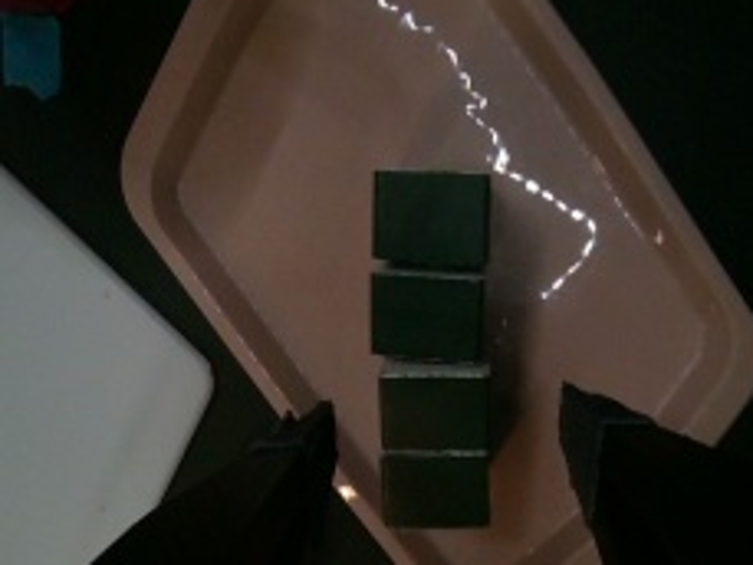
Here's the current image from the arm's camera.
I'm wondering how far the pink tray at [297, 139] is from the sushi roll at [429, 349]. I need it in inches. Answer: ~3 inches
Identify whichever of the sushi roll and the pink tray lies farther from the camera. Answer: The pink tray
